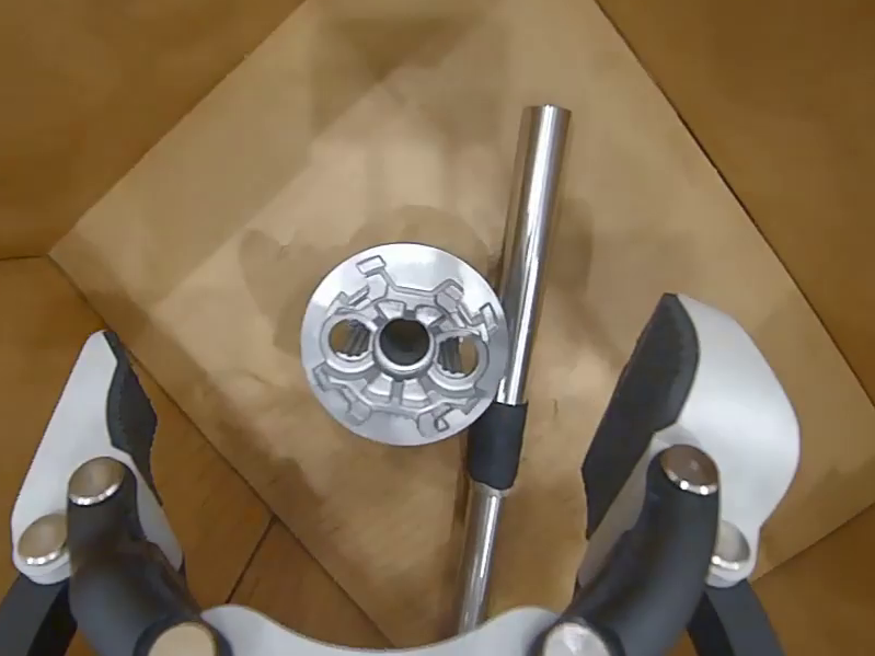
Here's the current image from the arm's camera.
Would it be wrong to call the round silver metal disc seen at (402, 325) the smaller one compared with the black grip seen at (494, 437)? yes
If I'm setting the black grip down, will it need more room than the round silver metal disc? no
